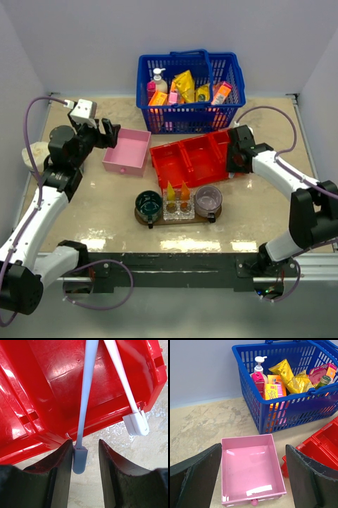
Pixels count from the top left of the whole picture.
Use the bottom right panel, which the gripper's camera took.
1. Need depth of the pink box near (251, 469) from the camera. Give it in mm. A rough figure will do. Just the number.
409
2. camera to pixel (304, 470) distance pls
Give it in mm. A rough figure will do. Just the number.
86
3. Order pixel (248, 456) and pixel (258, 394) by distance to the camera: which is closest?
pixel (258, 394)
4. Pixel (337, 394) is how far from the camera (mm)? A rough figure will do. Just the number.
405
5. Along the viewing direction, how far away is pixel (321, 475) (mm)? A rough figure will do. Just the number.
66
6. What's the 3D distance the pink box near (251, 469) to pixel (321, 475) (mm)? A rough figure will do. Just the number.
363
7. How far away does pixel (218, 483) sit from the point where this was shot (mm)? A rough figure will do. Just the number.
388
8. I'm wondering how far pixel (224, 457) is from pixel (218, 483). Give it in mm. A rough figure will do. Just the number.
73
